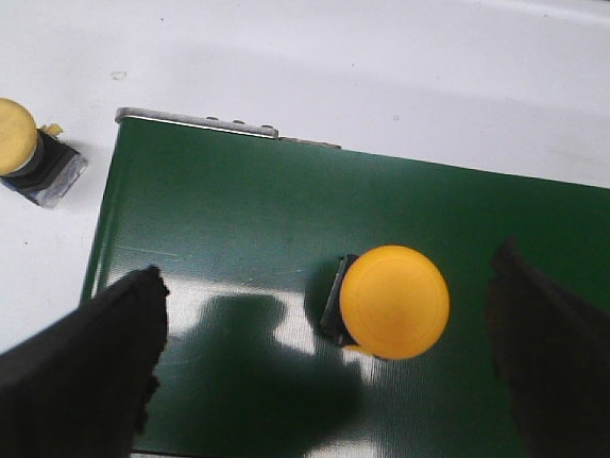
1. Estimate the yellow button @ 394,303's real width, not how big it looks in the image. Measure in mm. A rough figure will do. Number only.
36
2. Could you estimate how far the yellow button @ 394,303 is from the camera? Measure in mm. A rough figure will do. Number only.
167
